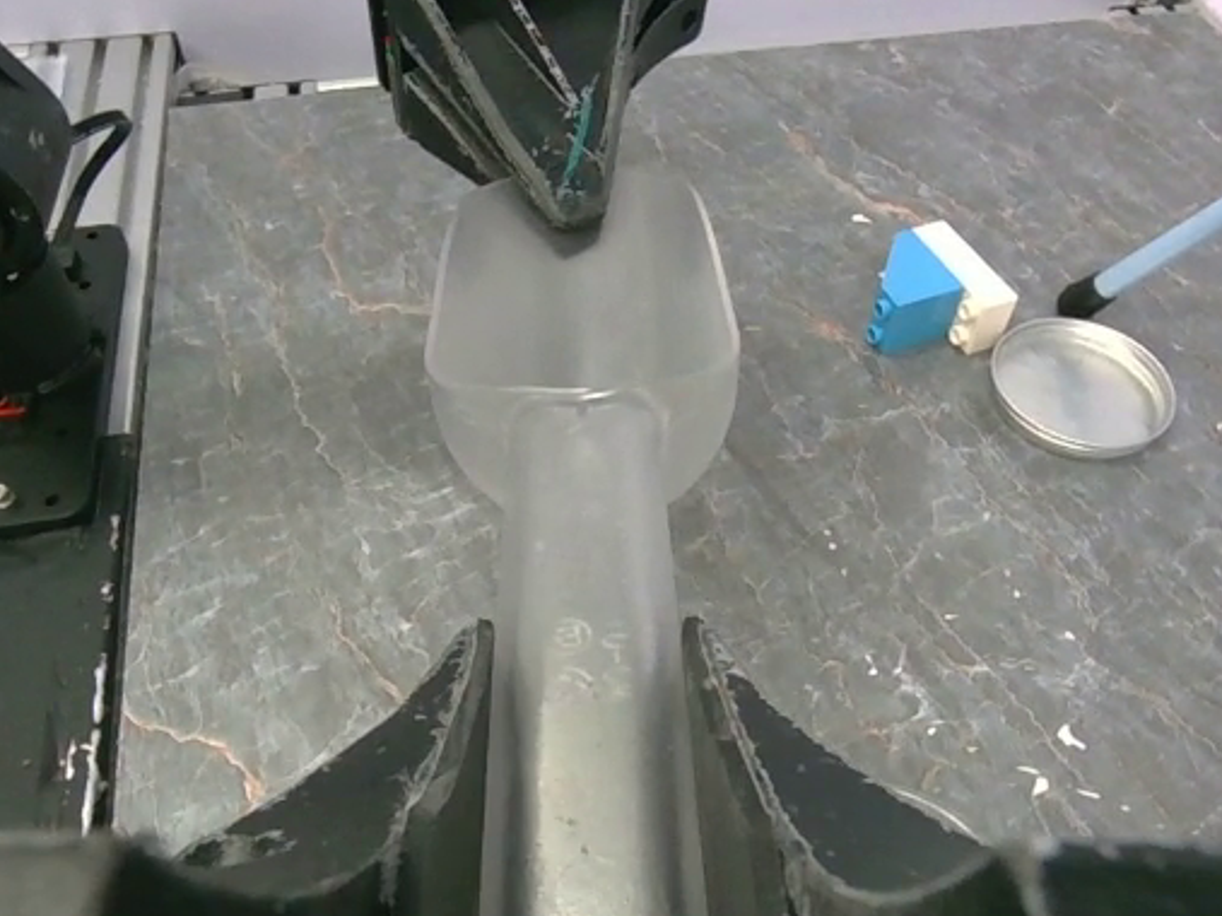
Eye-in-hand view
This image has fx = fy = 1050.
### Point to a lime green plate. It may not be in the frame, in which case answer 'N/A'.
N/A

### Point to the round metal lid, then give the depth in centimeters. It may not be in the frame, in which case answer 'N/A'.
(1083, 389), 50 centimeters

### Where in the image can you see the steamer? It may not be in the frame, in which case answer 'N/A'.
N/A

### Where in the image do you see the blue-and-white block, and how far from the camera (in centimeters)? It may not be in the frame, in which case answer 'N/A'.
(938, 288), 50 centimeters

